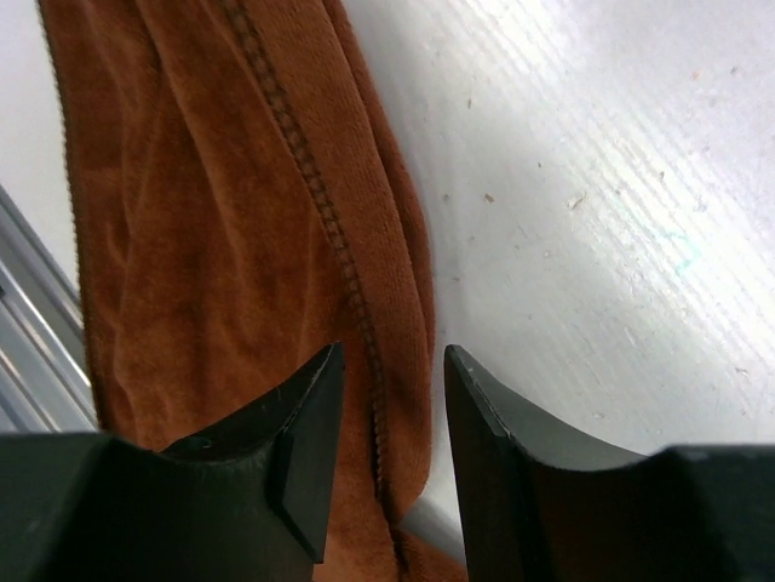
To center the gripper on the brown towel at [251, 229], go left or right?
Left.

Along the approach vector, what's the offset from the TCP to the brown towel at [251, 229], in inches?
Around 2.4 in.

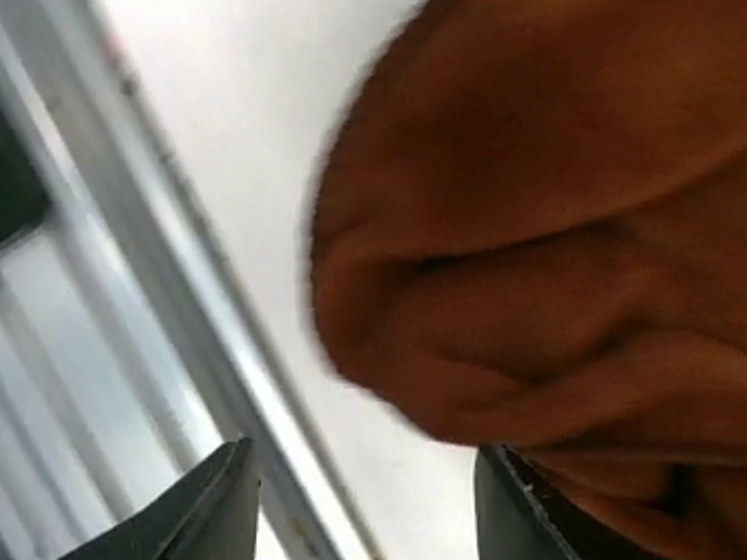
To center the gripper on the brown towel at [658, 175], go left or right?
Right.

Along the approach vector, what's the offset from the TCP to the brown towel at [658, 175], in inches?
Around 2.3 in.

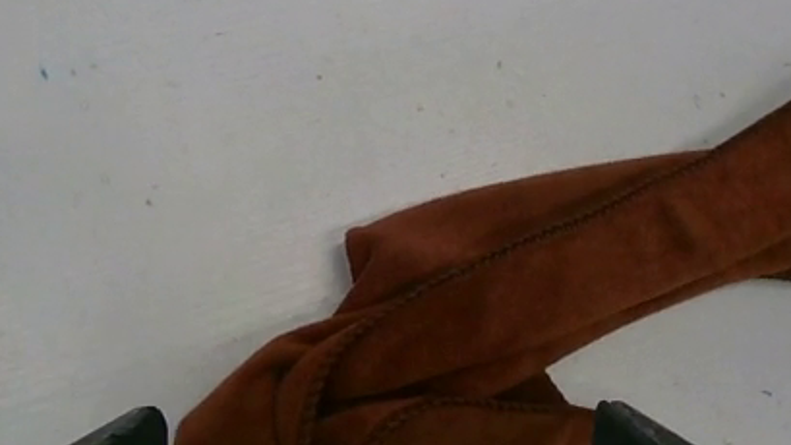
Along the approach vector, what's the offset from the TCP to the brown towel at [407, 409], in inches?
Around 2.6 in.

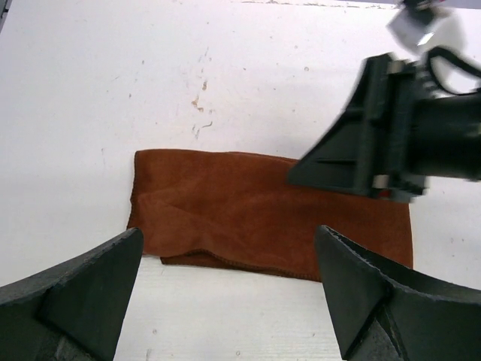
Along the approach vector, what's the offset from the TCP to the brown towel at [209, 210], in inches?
Around 5.2 in.

